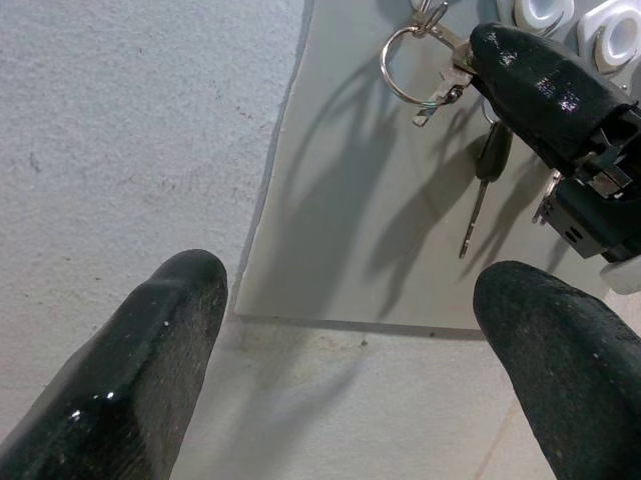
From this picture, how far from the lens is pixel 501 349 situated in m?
0.092

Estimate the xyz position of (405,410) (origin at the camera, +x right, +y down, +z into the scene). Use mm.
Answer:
(64, 134, 322)

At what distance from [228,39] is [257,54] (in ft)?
0.045

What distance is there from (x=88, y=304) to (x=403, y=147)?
18.4 cm

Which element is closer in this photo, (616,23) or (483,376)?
(616,23)

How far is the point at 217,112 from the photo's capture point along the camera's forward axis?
0.616ft

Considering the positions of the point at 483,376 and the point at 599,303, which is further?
the point at 483,376

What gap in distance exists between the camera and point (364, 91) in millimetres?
202

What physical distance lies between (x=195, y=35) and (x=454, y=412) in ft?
1.089

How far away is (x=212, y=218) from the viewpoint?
0.207m

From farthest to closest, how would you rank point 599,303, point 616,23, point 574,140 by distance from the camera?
1. point 616,23
2. point 574,140
3. point 599,303

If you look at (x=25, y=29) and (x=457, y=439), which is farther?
(x=457, y=439)

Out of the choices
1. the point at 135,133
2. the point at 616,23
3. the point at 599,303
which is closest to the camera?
the point at 599,303

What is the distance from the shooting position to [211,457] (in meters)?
0.280

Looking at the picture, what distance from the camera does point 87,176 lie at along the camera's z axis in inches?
7.17

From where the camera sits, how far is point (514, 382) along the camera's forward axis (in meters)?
0.087

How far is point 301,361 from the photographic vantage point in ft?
0.878

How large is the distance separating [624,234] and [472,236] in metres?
0.108

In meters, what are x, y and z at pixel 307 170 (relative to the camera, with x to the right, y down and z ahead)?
(-0.008, -0.036, 0.211)

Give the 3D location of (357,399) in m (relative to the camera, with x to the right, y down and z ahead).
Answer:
(0.024, 0.117, 0.300)

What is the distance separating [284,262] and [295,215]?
2.9 centimetres

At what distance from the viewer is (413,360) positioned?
0.984 ft

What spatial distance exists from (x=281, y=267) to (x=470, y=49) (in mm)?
143
